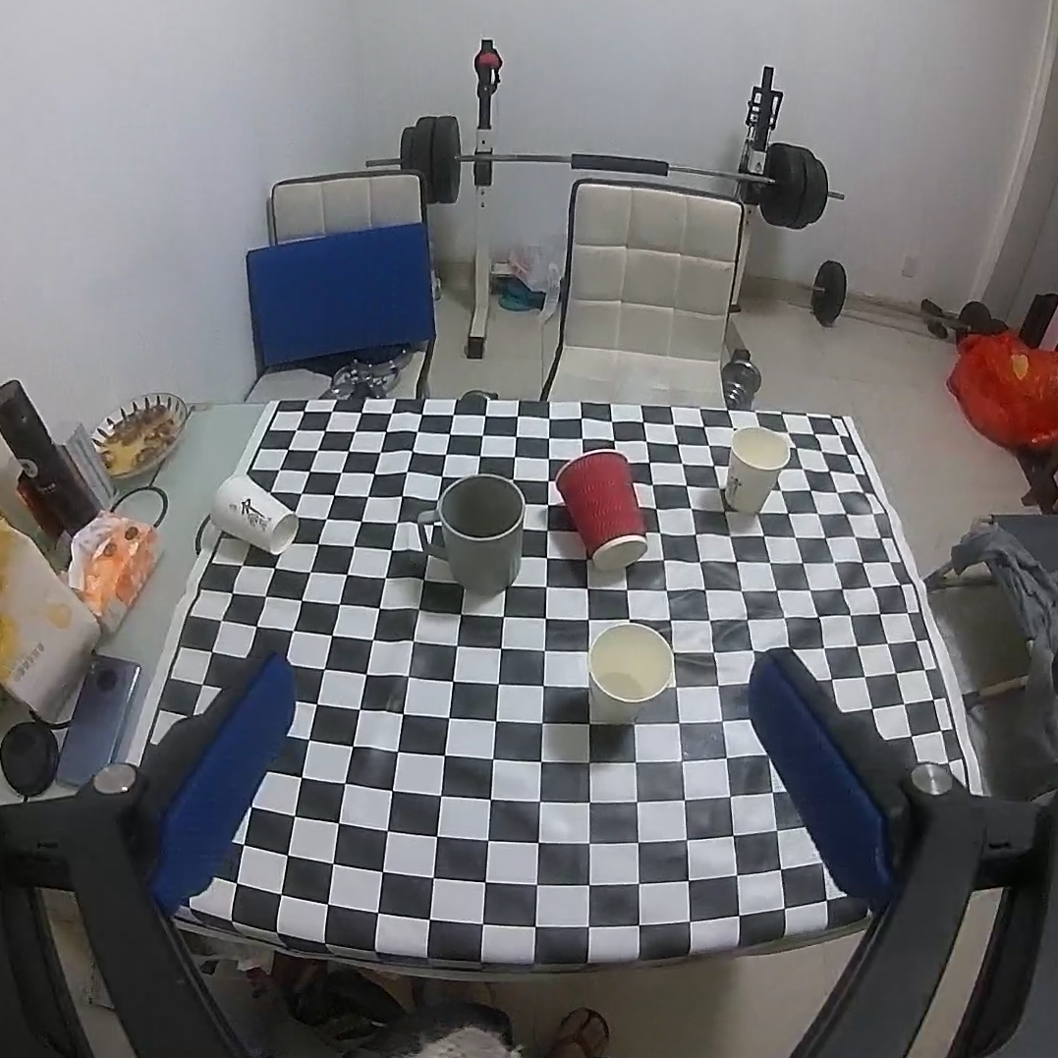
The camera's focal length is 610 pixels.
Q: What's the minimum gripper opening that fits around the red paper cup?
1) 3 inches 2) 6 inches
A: 1)
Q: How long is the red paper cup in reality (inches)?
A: 5 inches
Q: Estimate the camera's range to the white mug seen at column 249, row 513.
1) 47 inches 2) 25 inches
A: 2)
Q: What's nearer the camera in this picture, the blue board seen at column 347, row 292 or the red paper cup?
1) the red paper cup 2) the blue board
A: 1)
